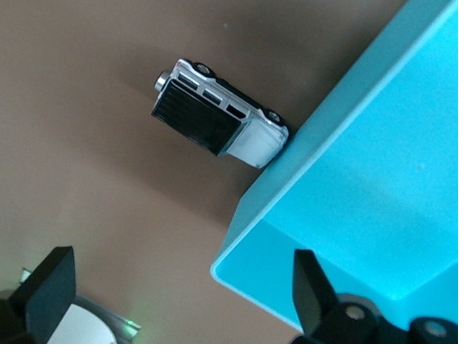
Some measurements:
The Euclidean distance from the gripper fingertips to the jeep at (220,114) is 17 cm.
